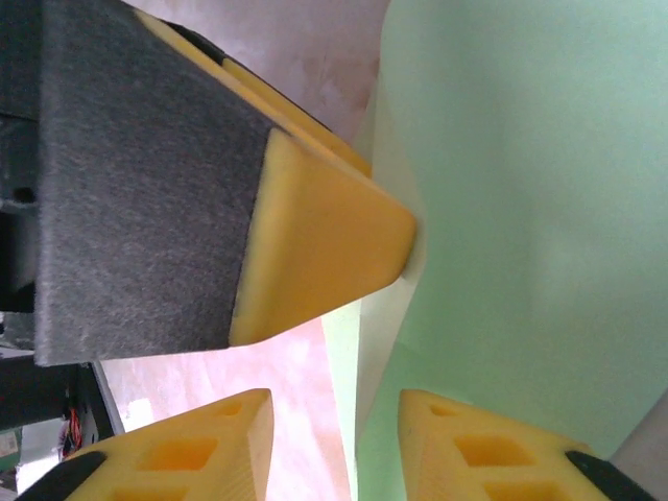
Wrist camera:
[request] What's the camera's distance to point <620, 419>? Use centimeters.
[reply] Maybe 7.8 cm.
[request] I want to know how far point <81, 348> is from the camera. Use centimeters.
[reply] Roughly 6.6 cm.
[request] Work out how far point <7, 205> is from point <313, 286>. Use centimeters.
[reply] Somewhere around 5.2 cm.
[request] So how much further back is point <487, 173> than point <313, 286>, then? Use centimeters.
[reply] About 2.4 cm further away.
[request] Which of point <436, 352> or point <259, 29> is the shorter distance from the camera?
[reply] Looks like point <436, 352>.
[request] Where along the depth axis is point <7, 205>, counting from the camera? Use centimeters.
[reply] Approximately 6.5 cm.
